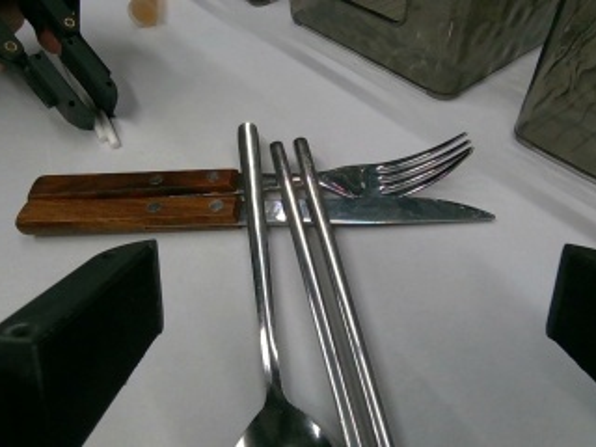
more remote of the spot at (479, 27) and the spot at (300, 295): the spot at (479, 27)
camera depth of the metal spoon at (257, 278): 15.5cm
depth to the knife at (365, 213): 17.1cm
